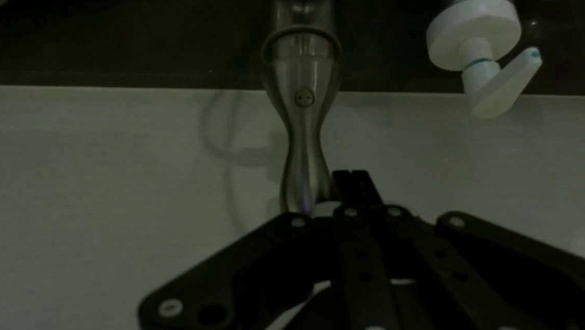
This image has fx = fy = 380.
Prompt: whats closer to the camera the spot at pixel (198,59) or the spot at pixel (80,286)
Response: spot at pixel (80,286)

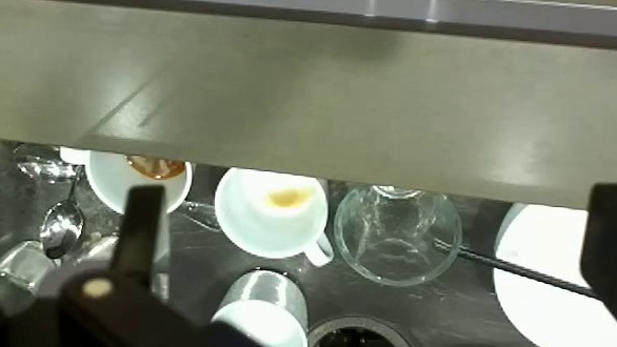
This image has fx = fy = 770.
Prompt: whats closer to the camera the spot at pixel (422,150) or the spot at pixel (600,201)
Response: spot at pixel (600,201)

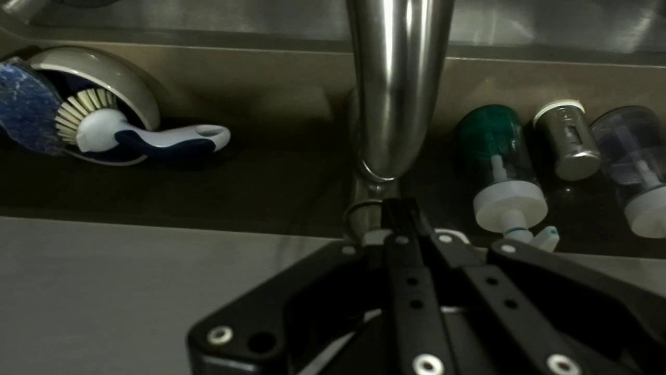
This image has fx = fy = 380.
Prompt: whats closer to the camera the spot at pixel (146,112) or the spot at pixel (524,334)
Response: spot at pixel (524,334)

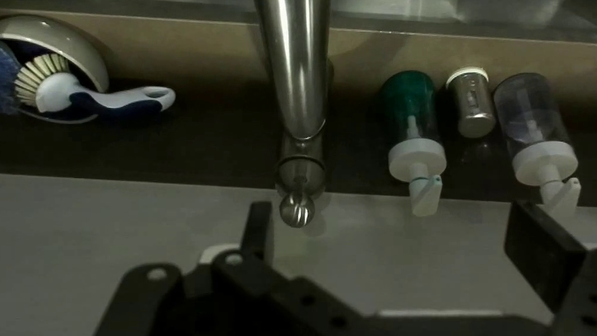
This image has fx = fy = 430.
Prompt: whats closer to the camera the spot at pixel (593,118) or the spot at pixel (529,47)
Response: spot at pixel (529,47)

